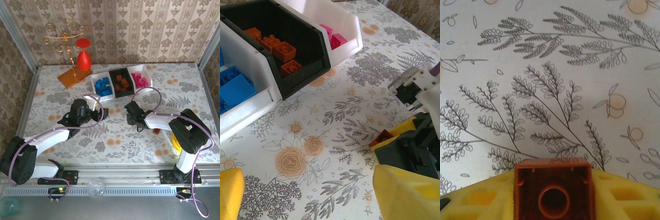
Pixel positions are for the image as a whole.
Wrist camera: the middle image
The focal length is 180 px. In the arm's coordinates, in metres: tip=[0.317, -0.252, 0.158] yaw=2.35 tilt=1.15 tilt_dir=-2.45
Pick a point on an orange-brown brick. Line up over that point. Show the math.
Orange-brown brick: pixel (382, 136)
Where the gripper would land: (283, 218)
Offset right in the picture ≈ 0.142 m
Offset up in the picture ≈ 0.110 m
Picture right, in the arm's axes = (cos(yaw), sin(yaw)) = (cos(2.35), sin(2.35)) = (-0.703, 0.711)
Picture up, in the arm's axes = (-sin(yaw), cos(yaw)) = (-0.711, -0.703)
Move = offset right × picture right + offset up × picture up = 0.142 × (-0.703, 0.711) + 0.110 × (-0.711, -0.703) = (-0.178, 0.024) m
New position = tip + move = (0.317, -0.252) + (-0.178, 0.024) = (0.139, -0.228) m
Length of the move = √((-0.178)² + 0.024²) = 0.180 m
Already lined up (within 0.02 m)? 0.180 ≥ 0.02, so no
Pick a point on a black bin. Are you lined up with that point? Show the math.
Black bin: pixel (308, 69)
Where the gripper would land: (283, 218)
Offset right in the picture ≈ 0.021 m
Offset up in the picture ≈ 0.207 m
Picture right, in the arm's axes = (cos(yaw), sin(yaw)) = (cos(2.35), sin(2.35)) = (-0.703, 0.711)
Picture up, in the arm's axes = (-sin(yaw), cos(yaw)) = (-0.711, -0.703)
Move = offset right × picture right + offset up × picture up = 0.021 × (-0.703, 0.711) + 0.207 × (-0.711, -0.703) = (-0.162, -0.131) m
New position = tip + move = (0.317, -0.252) + (-0.162, -0.131) = (0.155, -0.383) m
Length of the move = √((-0.162)² + (-0.131)²) = 0.208 m
Lined up (within 0.02 m)? 0.208 ≥ 0.02, so no
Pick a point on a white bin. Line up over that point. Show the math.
White bin: pixel (348, 27)
Where the gripper would land: (283, 218)
Offset right in the picture ≈ 0.107 m
Offset up in the picture ≈ 0.348 m
Picture right, in the arm's axes = (cos(yaw), sin(yaw)) = (cos(2.35), sin(2.35)) = (-0.703, 0.711)
Picture up, in the arm's axes = (-sin(yaw), cos(yaw)) = (-0.711, -0.703)
Move = offset right × picture right + offset up × picture up = 0.107 × (-0.703, 0.711) + 0.348 × (-0.711, -0.703) = (-0.323, -0.169) m
New position = tip + move = (0.317, -0.252) + (-0.323, -0.169) = (-0.006, -0.421) m
Length of the move = √((-0.323)² + (-0.169)²) = 0.365 m
Already lined up (within 0.02 m)? 0.365 ≥ 0.02, so no
